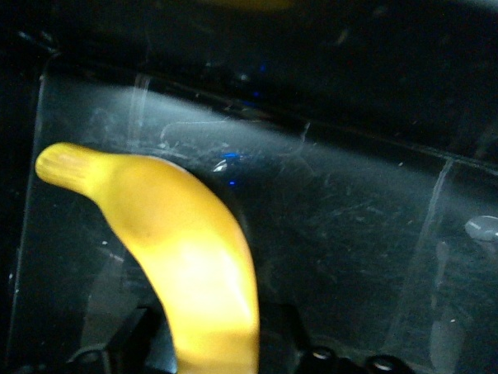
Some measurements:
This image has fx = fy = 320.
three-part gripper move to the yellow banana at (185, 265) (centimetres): 0.8 to the left, 4.4 up and 4.8 back
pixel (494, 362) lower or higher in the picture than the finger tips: lower
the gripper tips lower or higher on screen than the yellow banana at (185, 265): lower
